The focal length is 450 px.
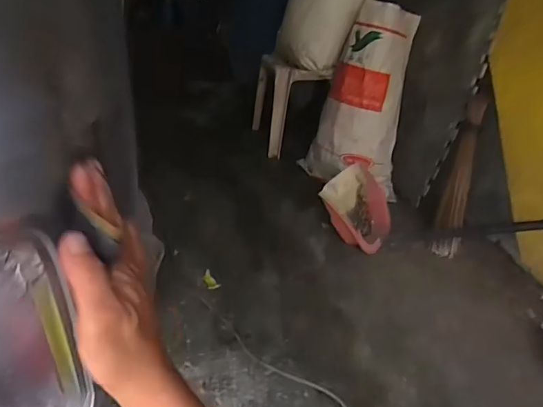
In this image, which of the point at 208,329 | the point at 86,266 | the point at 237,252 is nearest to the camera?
the point at 86,266

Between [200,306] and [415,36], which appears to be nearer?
[200,306]

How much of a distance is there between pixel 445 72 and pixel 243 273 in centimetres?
104.0

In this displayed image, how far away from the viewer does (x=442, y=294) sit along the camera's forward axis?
1.42m

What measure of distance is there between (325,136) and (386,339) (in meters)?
0.90

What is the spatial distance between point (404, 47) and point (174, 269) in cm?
111.6

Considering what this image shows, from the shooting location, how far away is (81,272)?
295mm

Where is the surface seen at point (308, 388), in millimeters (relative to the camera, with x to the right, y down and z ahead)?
(87, 431, 1042)

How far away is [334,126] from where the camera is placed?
69.21 inches

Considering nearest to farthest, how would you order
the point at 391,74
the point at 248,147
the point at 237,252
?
the point at 237,252 < the point at 391,74 < the point at 248,147

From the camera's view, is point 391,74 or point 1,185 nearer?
point 1,185

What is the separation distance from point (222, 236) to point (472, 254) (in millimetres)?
860

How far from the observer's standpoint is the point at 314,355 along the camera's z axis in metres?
1.16

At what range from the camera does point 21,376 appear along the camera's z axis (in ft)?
1.18

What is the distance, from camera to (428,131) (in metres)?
1.74

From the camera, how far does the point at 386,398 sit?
1.04m

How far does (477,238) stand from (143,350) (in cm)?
146.4

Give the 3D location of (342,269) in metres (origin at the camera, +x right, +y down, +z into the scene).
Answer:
(0.226, 0.210, 1.431)

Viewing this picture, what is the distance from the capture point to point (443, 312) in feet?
4.58

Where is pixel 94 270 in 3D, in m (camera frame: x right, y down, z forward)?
(-0.117, 0.044, 0.299)

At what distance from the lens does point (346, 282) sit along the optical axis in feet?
4.57

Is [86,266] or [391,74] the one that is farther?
[391,74]

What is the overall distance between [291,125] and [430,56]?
3.015 feet
